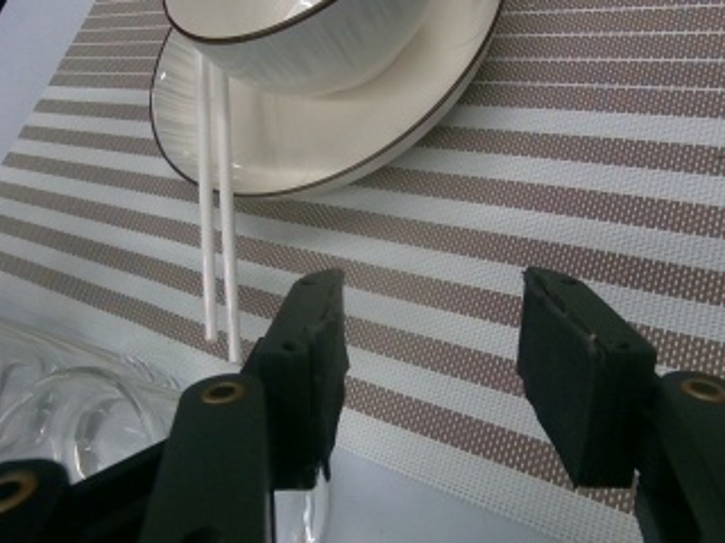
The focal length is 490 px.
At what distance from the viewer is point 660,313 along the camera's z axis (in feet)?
0.501

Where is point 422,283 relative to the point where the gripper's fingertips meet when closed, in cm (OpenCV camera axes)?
(0.9, -0.2, 8.0)

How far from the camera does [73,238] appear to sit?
0.297 meters

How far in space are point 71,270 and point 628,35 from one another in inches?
11.93

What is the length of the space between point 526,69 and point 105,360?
240 millimetres

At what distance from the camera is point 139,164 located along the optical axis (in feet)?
0.967

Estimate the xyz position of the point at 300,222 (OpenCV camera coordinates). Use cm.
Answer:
(-2.8, -2.2, 22.8)

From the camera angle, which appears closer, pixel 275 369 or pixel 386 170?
pixel 275 369

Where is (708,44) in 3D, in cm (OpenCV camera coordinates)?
(12.9, -8.5, 17.6)

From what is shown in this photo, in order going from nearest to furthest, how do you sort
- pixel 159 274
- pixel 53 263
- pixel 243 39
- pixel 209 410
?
pixel 209 410, pixel 243 39, pixel 159 274, pixel 53 263

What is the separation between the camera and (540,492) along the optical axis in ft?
0.494

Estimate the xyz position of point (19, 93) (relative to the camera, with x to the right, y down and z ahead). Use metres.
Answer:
(-0.262, -0.136, 0.390)

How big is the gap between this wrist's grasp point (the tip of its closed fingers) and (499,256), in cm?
8.0

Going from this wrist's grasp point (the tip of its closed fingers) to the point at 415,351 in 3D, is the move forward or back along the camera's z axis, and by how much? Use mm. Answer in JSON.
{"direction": "forward", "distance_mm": 72}

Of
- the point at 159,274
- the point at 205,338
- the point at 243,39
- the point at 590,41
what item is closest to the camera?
the point at 243,39

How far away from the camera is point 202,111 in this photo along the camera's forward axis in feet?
0.750

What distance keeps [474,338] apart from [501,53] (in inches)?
5.04

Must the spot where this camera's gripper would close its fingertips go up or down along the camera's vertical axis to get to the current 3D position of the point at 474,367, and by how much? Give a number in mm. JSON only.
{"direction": "down", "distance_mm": 27}

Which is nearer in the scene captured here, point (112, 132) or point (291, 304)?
point (291, 304)

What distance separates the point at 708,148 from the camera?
16.3cm

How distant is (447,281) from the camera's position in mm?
188

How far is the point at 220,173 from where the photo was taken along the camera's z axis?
0.693 ft

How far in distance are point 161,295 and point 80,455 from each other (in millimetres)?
79

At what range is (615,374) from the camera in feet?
0.221

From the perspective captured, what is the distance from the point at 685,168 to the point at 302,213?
0.154 meters

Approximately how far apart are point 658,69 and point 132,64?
1.030 ft

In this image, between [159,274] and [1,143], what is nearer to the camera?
[159,274]
